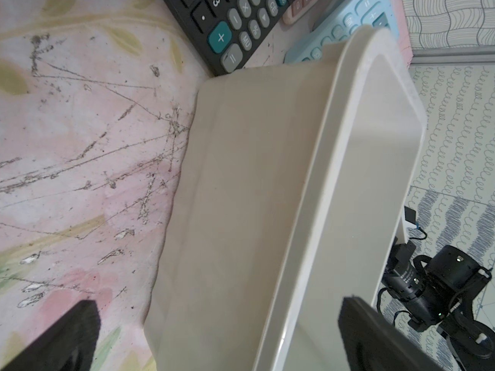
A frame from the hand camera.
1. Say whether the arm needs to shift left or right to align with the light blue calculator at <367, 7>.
right
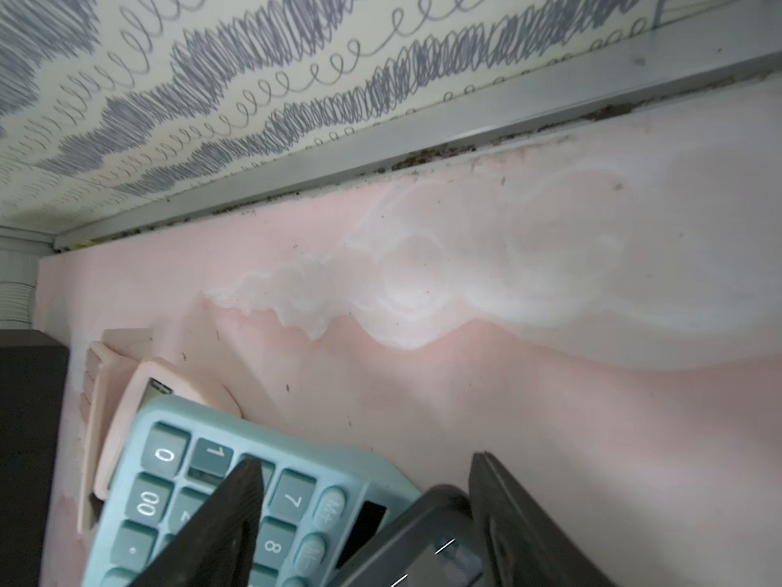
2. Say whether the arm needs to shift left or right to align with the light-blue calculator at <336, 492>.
left
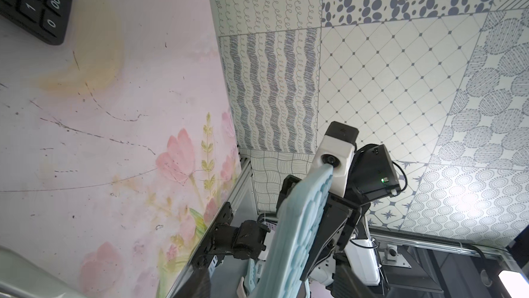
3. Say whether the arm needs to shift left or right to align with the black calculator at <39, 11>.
left
